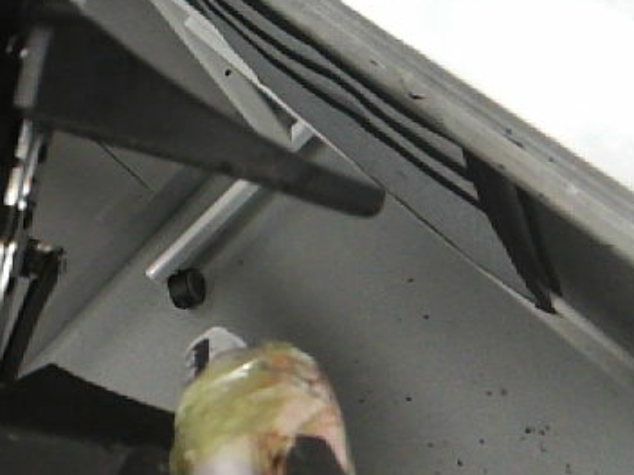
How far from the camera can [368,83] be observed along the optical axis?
0.380 metres

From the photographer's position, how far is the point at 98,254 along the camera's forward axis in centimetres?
139.3

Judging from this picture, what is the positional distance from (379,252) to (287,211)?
6.94 inches

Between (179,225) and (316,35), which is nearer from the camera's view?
(316,35)

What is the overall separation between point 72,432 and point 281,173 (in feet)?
0.236

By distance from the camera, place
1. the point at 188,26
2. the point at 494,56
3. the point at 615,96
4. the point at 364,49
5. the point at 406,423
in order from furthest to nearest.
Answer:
the point at 406,423, the point at 188,26, the point at 364,49, the point at 494,56, the point at 615,96

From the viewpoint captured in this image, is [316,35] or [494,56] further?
[316,35]

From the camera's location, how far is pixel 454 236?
714 mm

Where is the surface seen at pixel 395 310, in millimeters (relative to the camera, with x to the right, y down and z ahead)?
(110, 103, 1262)

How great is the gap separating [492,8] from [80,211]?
1.088 meters

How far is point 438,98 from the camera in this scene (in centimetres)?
33.3

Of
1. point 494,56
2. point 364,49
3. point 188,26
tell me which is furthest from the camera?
point 188,26

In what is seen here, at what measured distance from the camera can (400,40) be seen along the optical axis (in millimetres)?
345

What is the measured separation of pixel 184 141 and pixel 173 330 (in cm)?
123.9

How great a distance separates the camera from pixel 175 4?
41.27 inches

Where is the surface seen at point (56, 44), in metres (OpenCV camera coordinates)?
(-0.052, -0.039, 0.175)

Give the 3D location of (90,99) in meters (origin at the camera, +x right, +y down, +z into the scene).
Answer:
(-0.045, -0.028, 0.175)

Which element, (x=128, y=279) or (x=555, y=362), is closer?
(x=555, y=362)

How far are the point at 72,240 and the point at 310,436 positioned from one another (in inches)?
50.63

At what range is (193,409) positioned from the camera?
12.5 cm

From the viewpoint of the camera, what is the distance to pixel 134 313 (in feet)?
4.687

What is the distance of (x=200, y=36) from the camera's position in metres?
1.104

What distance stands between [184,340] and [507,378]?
1.635ft
